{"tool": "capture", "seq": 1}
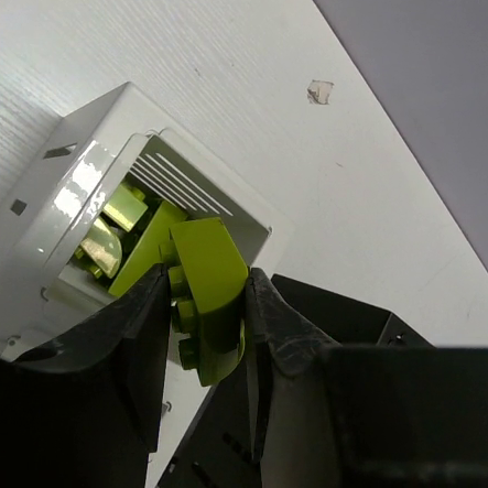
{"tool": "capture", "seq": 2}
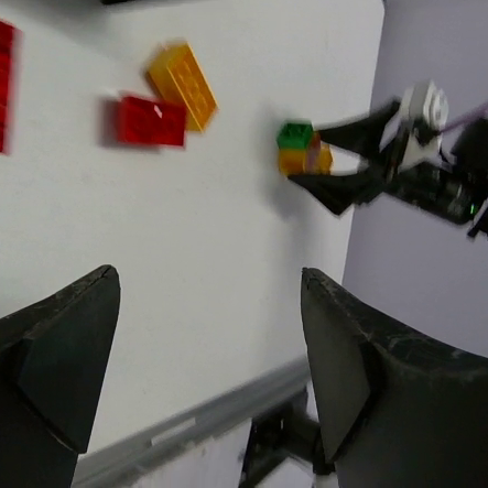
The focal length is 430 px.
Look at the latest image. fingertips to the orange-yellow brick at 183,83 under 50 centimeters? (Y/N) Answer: Y.
